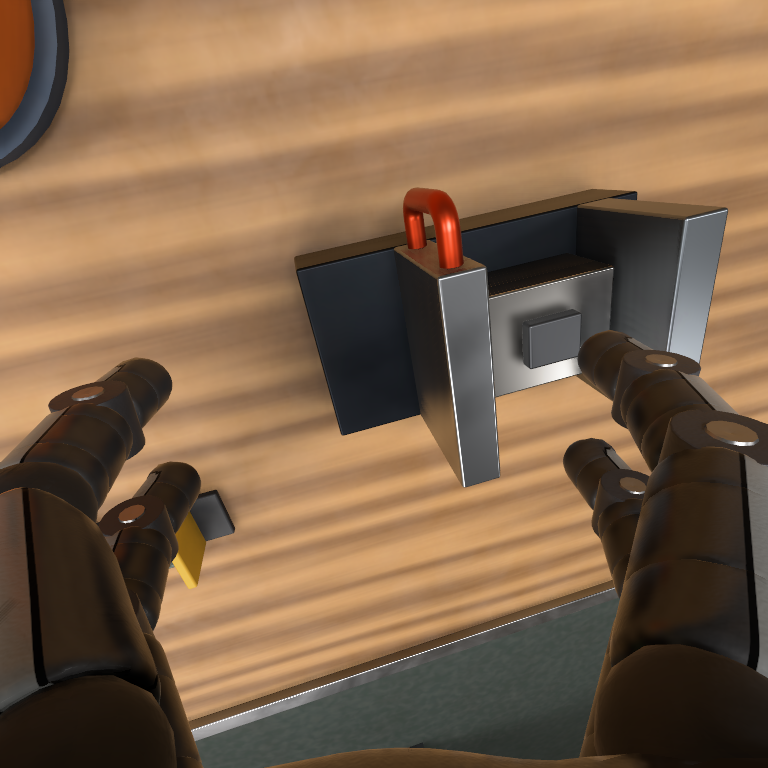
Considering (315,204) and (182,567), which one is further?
(182,567)

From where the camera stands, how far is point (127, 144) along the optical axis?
264mm

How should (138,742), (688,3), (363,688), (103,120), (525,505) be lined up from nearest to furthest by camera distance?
(138,742), (103,120), (688,3), (525,505), (363,688)

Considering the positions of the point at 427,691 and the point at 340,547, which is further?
the point at 427,691

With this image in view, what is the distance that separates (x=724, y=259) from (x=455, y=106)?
29.1 centimetres

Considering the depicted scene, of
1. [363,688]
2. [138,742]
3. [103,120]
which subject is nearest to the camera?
[138,742]

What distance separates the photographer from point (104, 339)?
311 mm

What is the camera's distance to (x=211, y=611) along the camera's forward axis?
448 millimetres

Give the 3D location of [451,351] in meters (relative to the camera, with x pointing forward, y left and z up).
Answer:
(0.215, -0.034, 0.016)

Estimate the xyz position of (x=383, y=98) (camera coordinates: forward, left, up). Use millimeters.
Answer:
(282, 0, 188)

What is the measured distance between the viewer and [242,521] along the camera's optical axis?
40.7cm

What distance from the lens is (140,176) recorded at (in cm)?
27.3

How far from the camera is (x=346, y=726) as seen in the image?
2.117 metres

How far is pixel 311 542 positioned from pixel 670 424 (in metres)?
0.411

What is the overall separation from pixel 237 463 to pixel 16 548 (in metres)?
0.337

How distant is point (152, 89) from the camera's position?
25.6 cm

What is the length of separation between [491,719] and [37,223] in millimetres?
3010

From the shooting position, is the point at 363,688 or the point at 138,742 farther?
the point at 363,688

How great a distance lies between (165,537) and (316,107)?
273 millimetres

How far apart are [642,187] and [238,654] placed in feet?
2.007

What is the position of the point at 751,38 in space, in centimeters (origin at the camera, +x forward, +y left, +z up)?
(31.5, -26.9, 25.3)

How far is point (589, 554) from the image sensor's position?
0.543 metres

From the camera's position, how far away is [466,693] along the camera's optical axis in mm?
2220
